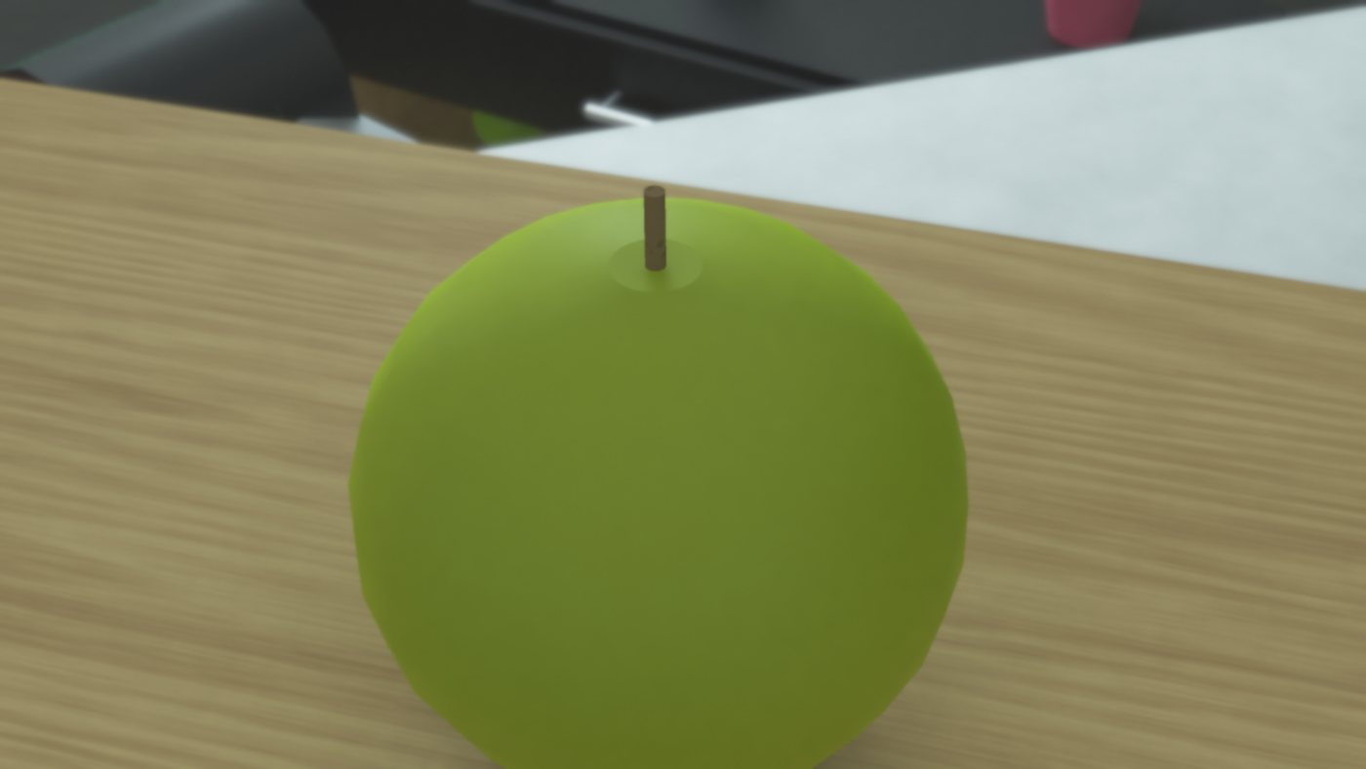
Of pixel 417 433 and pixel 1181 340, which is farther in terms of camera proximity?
pixel 1181 340

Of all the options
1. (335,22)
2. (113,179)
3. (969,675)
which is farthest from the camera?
(335,22)

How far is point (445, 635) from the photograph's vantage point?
0.28 meters

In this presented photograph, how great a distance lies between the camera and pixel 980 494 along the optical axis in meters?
0.36

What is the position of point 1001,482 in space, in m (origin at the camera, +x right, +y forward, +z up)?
(0.047, 0.359, -0.015)

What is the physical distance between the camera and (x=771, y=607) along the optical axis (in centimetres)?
26.8

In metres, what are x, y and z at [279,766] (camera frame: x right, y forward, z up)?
(-0.052, 0.315, -0.050)

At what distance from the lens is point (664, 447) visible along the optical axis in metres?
0.27

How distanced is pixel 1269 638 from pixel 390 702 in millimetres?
120

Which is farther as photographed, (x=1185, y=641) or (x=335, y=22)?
(x=335, y=22)

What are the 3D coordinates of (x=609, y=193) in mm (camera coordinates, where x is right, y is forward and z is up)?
(-13, 422, 33)

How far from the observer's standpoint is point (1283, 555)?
0.35 m

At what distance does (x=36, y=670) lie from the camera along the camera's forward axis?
0.33 m

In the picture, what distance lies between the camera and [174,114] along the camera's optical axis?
44.4 centimetres

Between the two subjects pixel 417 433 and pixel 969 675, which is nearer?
pixel 417 433

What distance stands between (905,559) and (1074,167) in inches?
40.80

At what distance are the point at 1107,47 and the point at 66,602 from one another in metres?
1.56

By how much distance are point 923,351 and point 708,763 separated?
0.183 ft

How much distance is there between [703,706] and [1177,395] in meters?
0.13

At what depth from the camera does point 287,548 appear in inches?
13.72

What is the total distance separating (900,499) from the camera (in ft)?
0.91

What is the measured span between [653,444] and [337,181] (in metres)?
0.18

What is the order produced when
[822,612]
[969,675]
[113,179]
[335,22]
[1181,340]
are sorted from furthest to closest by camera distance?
[335,22] > [113,179] > [1181,340] > [969,675] > [822,612]
